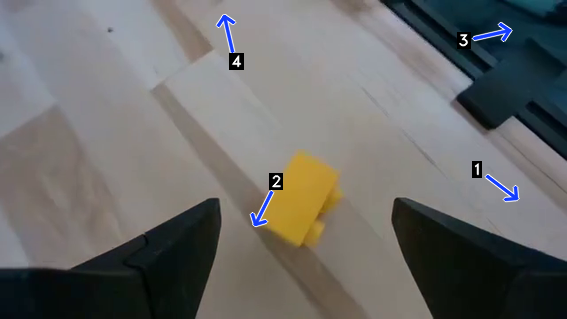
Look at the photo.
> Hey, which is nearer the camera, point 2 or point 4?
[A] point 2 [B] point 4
[A]
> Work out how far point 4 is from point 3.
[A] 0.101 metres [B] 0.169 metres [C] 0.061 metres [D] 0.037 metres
[B]
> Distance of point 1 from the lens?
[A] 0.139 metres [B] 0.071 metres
[A]
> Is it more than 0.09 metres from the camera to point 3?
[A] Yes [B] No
[A]
